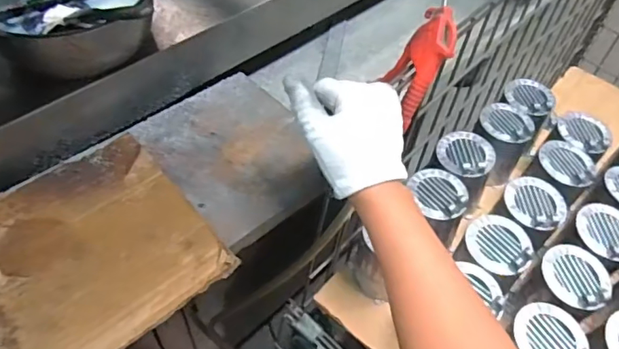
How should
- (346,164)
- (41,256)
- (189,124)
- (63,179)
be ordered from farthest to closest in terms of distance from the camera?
(189,124) → (63,179) → (41,256) → (346,164)

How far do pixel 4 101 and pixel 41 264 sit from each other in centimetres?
21.0

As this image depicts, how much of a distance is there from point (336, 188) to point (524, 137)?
46.9cm

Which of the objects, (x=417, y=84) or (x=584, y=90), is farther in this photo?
(x=584, y=90)

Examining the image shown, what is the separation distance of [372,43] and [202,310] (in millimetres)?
527

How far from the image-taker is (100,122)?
1.990 feet

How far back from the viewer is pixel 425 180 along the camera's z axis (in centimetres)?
74.7

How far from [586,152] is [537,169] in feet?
0.32

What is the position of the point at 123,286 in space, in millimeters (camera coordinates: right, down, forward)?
(-161, 97, 465)

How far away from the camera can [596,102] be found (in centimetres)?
118.7

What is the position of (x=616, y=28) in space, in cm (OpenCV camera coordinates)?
(71.1, -33.6, 116.8)

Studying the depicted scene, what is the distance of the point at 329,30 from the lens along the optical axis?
0.81 m

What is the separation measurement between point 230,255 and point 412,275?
0.18 meters

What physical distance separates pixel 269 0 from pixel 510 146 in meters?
0.45

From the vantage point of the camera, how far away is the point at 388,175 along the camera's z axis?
45.4 cm

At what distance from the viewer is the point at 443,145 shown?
2.621ft

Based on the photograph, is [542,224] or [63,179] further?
[542,224]

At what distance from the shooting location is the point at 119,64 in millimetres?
567

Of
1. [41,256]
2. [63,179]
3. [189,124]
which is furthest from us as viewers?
[189,124]

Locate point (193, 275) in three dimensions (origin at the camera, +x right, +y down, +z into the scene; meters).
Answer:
(-0.102, 0.088, 0.472)

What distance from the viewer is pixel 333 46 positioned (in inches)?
31.23

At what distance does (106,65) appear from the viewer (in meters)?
0.55

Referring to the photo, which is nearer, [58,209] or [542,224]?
[58,209]
